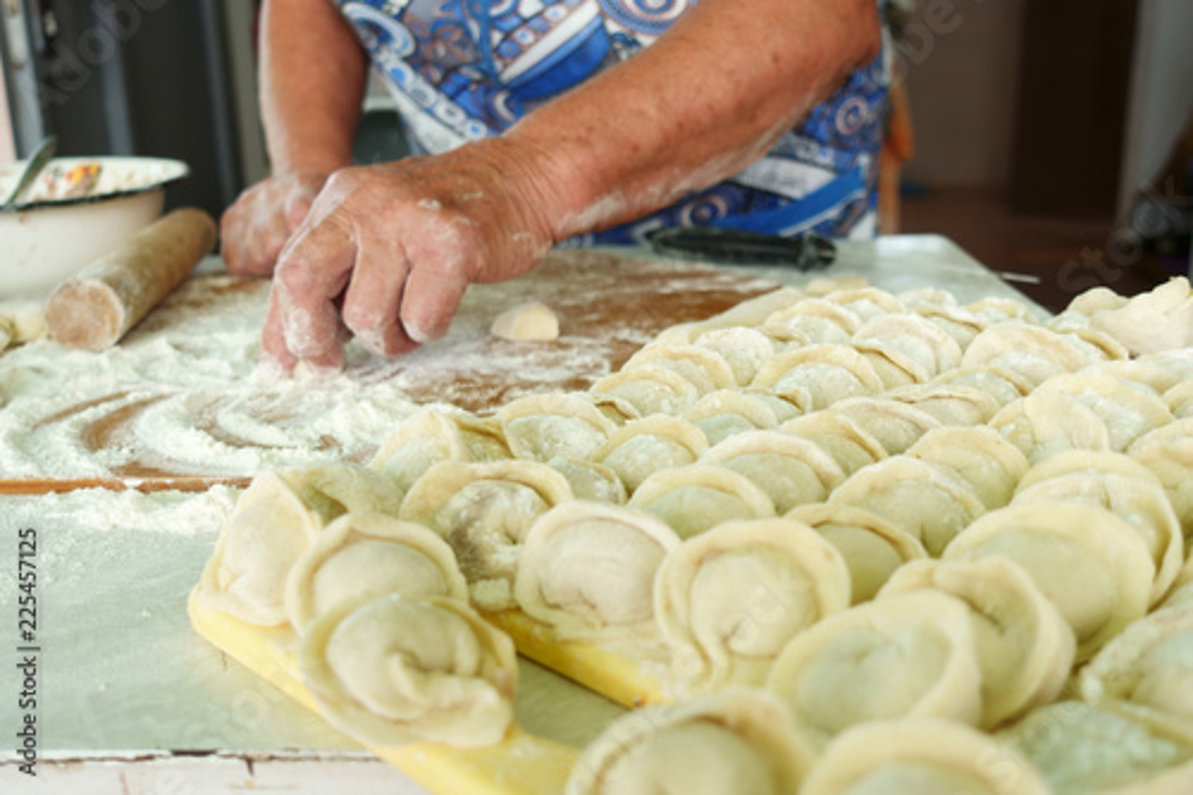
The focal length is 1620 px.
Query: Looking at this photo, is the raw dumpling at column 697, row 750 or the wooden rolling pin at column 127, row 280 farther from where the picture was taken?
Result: wooden rolling pin
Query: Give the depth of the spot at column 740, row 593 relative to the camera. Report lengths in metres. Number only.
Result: 0.414
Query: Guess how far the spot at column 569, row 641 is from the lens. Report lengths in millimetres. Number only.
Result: 434
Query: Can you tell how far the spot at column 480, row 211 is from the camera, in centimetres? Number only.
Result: 68.2
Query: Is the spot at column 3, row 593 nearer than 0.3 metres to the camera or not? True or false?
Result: False.
